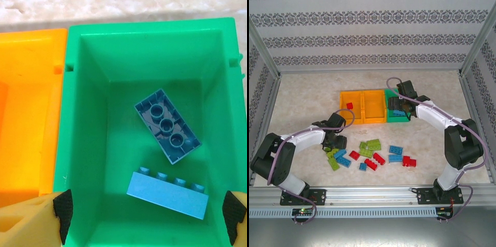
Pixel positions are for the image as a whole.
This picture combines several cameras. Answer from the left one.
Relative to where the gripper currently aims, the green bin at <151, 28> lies 0.004m right and 0.072m up.
